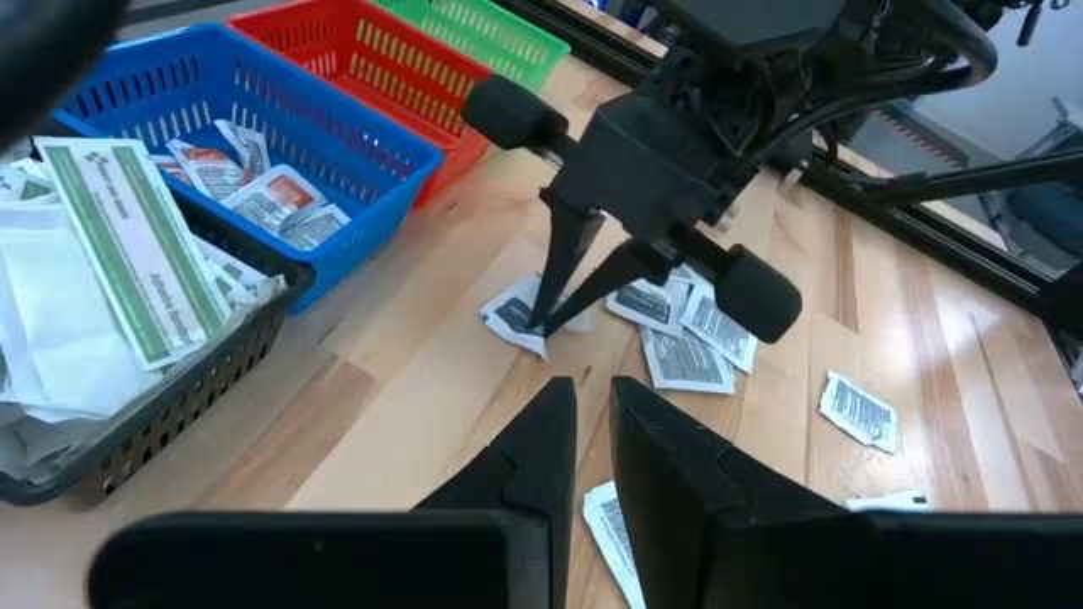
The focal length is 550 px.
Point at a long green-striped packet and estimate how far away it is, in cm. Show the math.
Pixel: (148, 261)
Opposite edges: (90, 258), (178, 212)
Apparent size = √((178 − 90)² + (258 − 212)²) = 99 px
True size ≈ 3.4 cm
Depth = focal length × true size / apparent size = 550 × 3.4 / 99 = 18.9 cm
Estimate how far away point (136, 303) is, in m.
0.190
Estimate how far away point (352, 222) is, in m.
0.234
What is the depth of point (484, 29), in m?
0.476
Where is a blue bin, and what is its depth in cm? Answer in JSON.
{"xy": [178, 78], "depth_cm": 28.8}
